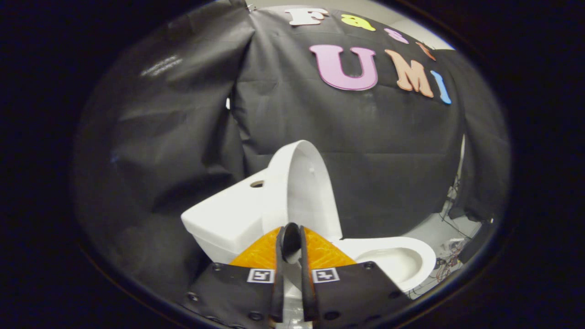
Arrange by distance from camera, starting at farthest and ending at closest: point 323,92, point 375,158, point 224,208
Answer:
point 375,158 → point 323,92 → point 224,208

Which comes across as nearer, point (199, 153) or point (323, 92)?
point (199, 153)

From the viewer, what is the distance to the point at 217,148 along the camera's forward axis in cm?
41.4

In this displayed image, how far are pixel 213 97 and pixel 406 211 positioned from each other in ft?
3.642

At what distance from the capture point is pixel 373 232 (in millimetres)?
724

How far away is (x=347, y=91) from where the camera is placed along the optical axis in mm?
516

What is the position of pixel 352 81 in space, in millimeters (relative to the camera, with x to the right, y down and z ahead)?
(240, -436, 495)

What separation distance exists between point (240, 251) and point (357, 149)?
0.593m

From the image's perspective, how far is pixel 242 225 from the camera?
14.8 centimetres

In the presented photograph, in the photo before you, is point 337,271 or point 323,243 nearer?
point 337,271

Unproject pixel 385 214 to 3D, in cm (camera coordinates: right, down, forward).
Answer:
(49.2, 28.0, 68.1)

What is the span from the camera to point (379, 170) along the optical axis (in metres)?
0.609

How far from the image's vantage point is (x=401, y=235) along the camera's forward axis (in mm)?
742

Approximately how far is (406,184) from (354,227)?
38.1 cm

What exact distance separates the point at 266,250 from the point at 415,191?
0.871 metres

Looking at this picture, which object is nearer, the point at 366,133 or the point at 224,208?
the point at 224,208

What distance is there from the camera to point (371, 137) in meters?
0.568

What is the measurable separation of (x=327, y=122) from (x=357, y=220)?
56.8 centimetres

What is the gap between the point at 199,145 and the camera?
0.326 meters

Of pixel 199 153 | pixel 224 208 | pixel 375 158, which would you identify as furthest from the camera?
pixel 375 158

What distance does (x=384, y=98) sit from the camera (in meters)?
0.506

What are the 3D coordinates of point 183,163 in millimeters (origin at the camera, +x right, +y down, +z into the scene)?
(-259, -18, 272)

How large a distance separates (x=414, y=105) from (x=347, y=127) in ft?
1.374
